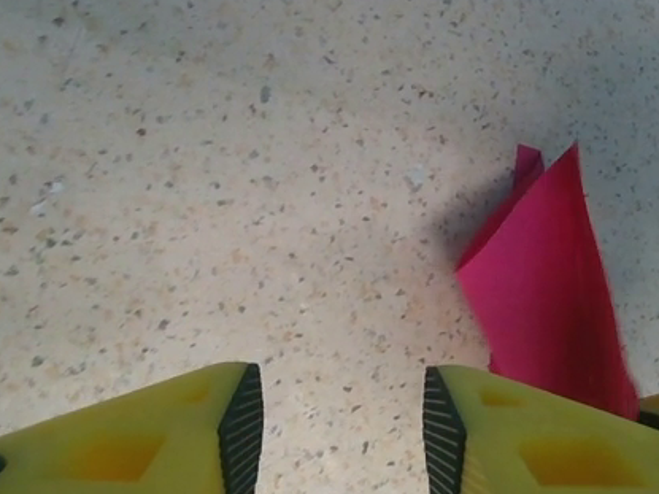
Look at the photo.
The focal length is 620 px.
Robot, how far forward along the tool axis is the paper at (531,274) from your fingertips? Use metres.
0.127
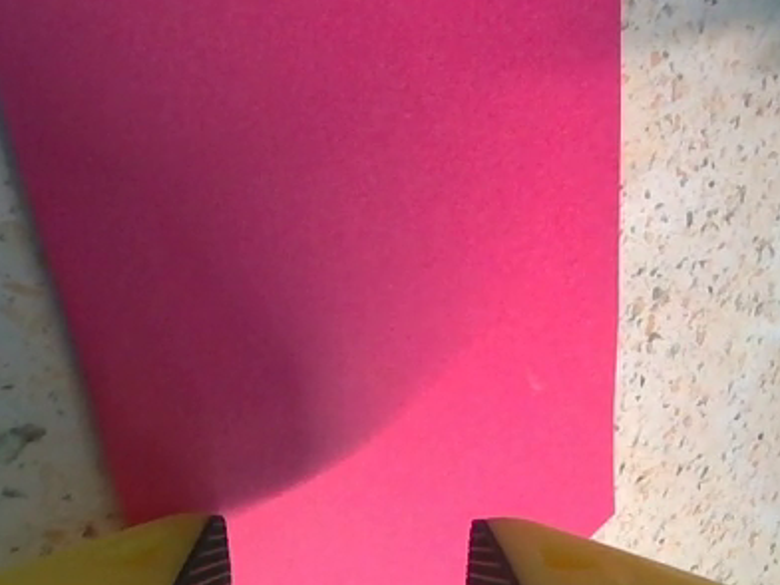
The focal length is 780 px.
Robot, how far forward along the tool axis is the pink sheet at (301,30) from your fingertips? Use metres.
0.025
